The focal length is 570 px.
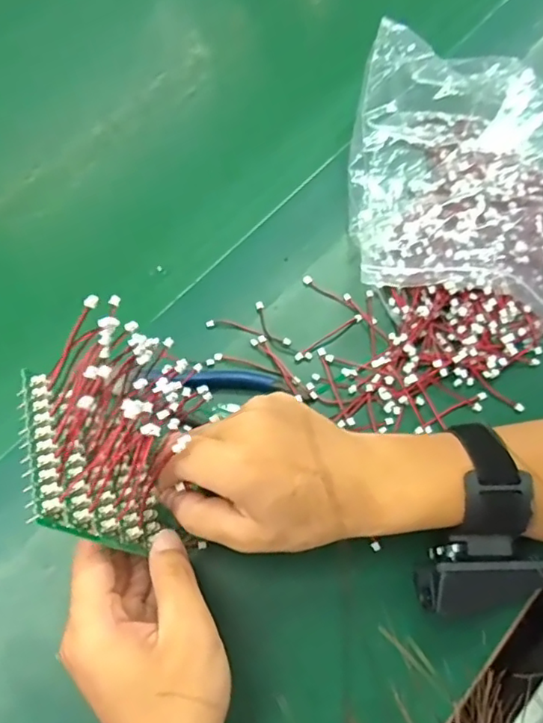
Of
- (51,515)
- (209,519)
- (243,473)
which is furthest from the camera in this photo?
(209,519)

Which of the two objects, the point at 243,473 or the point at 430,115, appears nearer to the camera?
the point at 243,473

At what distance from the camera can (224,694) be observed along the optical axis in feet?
0.81

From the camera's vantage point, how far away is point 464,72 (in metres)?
0.50

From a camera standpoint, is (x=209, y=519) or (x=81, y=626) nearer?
(x=81, y=626)

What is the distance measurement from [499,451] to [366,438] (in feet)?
0.23

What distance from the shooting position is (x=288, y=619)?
1.078 feet

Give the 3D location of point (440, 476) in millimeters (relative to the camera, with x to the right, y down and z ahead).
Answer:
(85, 58, 284)

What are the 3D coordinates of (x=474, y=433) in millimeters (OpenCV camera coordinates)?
(114, 41, 319)

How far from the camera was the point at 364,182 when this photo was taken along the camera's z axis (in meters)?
0.44

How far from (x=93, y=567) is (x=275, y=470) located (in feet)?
0.32

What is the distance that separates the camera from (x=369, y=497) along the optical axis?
27.8 cm

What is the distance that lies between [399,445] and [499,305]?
5.77 inches

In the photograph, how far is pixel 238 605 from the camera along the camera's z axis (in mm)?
330

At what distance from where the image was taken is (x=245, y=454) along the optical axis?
0.859ft

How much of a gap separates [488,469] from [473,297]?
5.43 inches

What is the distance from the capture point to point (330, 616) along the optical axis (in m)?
0.33

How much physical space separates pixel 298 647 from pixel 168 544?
10.9 cm

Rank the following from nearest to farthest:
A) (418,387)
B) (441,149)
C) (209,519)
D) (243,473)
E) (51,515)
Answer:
1. (51,515)
2. (243,473)
3. (209,519)
4. (418,387)
5. (441,149)

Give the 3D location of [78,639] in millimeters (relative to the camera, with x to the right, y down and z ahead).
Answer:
(-84, 121, 238)

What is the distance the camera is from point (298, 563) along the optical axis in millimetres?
339

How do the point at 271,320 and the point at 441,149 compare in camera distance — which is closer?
the point at 271,320

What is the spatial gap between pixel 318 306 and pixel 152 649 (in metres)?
0.25
